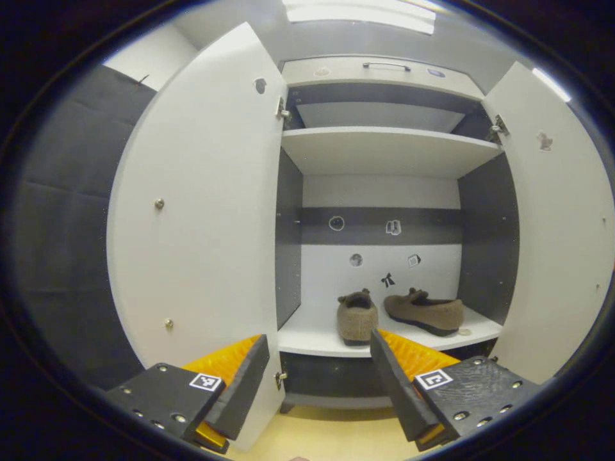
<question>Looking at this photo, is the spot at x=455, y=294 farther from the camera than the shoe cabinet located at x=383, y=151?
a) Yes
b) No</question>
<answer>a) Yes</answer>
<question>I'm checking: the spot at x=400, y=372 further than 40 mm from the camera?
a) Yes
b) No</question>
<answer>a) Yes</answer>
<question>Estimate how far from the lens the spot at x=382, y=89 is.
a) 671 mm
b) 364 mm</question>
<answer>b) 364 mm</answer>
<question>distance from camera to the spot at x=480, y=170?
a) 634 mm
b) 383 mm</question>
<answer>b) 383 mm</answer>
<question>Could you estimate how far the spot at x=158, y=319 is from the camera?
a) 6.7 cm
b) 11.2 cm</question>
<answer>b) 11.2 cm</answer>
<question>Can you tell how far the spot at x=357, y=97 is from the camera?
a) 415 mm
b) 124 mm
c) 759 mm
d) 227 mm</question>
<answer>a) 415 mm</answer>
